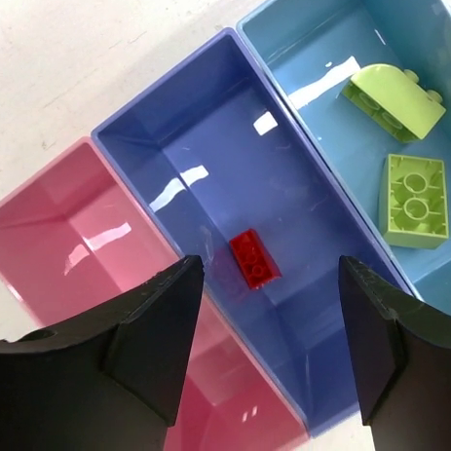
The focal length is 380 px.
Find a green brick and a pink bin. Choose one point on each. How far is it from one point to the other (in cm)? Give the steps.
Green brick: pixel (412, 193), depth ≈ 20.6 cm
Pink bin: pixel (70, 242), depth ≈ 22.2 cm
Difference in the image plane ≈ 19.7 cm
Depth difference = 22.2 − 20.6 = 1.6 cm
Distance = √(difference in the image plane² + depth difference²) = √(19.7² + 1.6²) = 19.8 cm
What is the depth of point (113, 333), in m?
0.076
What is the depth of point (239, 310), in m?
0.182
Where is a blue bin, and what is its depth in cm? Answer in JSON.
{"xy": [208, 149], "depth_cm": 22.4}
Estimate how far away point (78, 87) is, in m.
0.225
